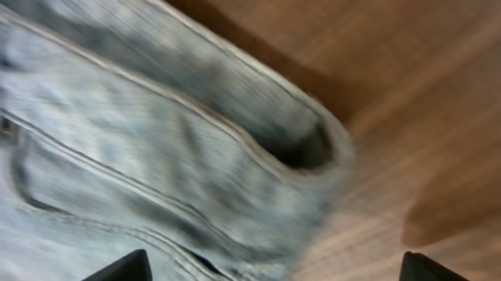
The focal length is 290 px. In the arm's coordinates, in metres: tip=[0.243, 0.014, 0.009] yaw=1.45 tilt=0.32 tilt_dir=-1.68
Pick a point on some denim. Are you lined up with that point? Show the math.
Denim: at (174, 156)
Going straight down, the gripper lands at: (295, 235)
Error right in the picture ≈ -0.048 m
Error up in the picture ≈ 0.026 m
Picture right, in the arm's axes = (cos(yaw), sin(yaw)) = (cos(1.45), sin(1.45)) = (0.121, 0.993)
Picture up, in the arm's axes = (-sin(yaw), cos(yaw)) = (-0.993, 0.121)
Move = error right · picture right + error up · picture up = -0.048 · (0.121, 0.993) + 0.026 · (-0.993, 0.121) = (-0.032, -0.045) m
Target = tip + move = (0.243, 0.014) + (-0.032, -0.045) = (0.211, -0.031) m
Length of the move = √((-0.032)² + (-0.045)²) = 0.055 m
Lined up (within 0.02 m)? 0.055 ≥ 0.02, so no
